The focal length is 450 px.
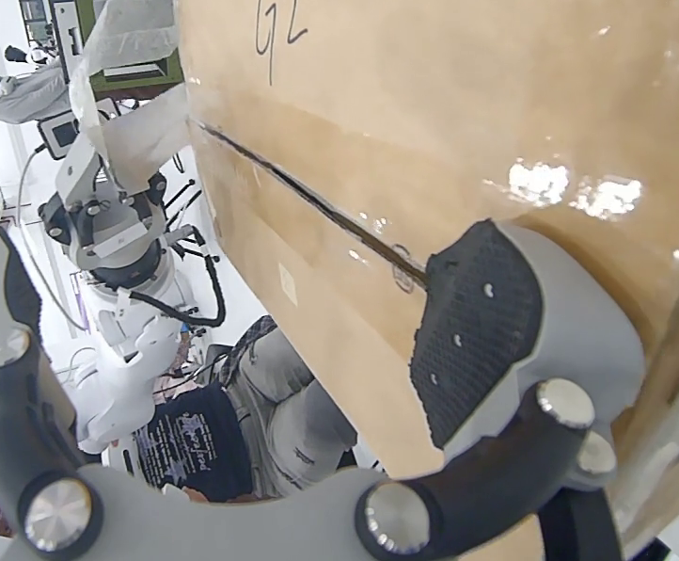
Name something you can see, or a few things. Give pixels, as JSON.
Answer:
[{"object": "tape strip", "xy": [122, 12]}]

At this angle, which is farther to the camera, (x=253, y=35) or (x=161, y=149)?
(x=161, y=149)

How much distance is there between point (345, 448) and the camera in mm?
1012

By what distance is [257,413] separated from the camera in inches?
44.87

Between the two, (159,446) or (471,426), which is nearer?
(471,426)

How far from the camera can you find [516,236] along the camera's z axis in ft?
0.29

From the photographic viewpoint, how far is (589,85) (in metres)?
0.08

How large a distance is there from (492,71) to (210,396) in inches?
46.22

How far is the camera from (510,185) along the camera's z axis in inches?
3.88

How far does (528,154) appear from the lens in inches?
3.62

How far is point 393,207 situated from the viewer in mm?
137

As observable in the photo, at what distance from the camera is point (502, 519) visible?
66 mm

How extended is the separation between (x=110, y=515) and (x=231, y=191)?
23.6 cm

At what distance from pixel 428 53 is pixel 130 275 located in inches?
11.70

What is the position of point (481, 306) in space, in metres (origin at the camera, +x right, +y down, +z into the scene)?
(0.025, 0.005, 0.089)

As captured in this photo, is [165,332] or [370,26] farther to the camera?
[165,332]

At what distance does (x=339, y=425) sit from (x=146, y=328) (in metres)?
0.64

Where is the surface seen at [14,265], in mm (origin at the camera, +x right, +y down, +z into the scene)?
(-72, -2, 88)
